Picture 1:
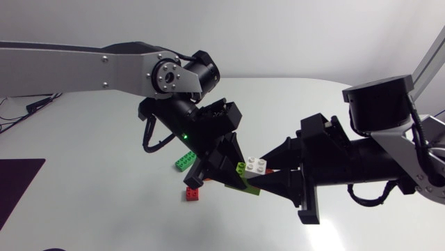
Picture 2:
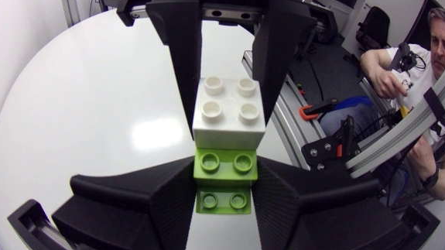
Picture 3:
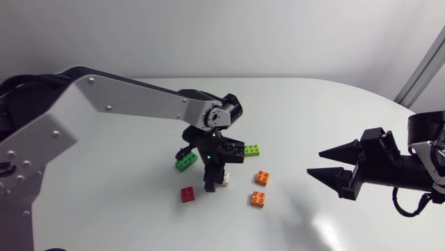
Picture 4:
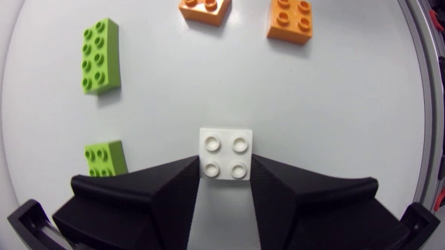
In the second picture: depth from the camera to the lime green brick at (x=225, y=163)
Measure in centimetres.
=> About 8.7 cm
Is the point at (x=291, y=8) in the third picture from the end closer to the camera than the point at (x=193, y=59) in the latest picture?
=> Yep
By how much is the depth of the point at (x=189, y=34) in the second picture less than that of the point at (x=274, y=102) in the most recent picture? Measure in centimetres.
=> 4.4 cm
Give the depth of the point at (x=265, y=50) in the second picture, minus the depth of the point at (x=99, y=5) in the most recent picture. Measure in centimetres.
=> -3.8 cm
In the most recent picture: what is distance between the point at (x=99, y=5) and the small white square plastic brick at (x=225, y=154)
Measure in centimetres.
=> About 20.5 cm
